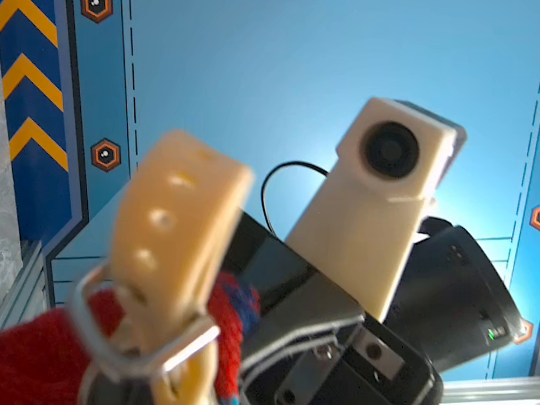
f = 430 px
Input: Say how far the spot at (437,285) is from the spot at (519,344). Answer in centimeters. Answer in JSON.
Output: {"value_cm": 71.0}
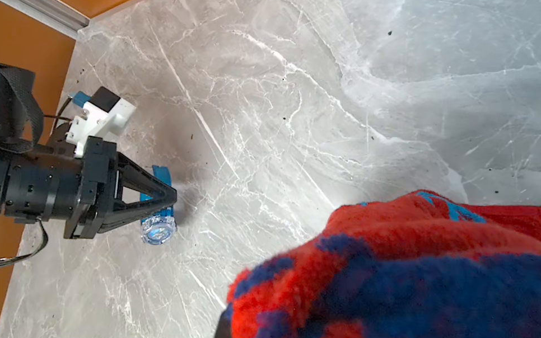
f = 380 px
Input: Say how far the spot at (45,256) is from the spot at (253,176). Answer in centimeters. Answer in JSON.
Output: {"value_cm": 42.5}
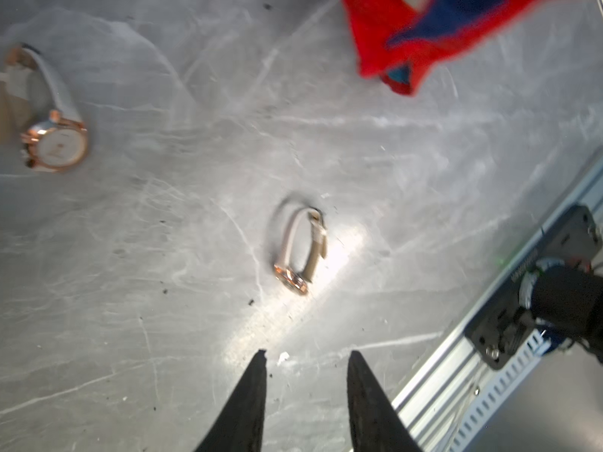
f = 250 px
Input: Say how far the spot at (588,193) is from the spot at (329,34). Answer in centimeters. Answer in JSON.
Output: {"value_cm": 35.0}
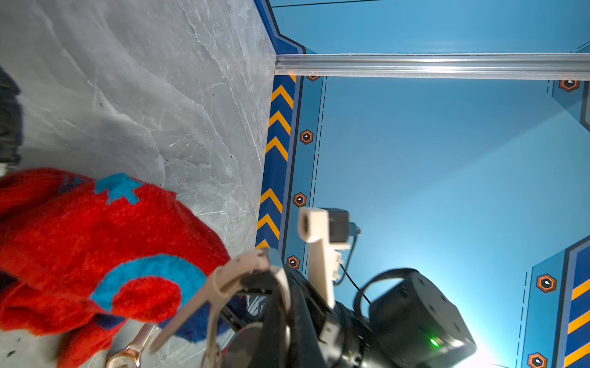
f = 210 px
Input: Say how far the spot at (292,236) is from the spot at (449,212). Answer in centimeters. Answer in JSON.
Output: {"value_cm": 46.7}
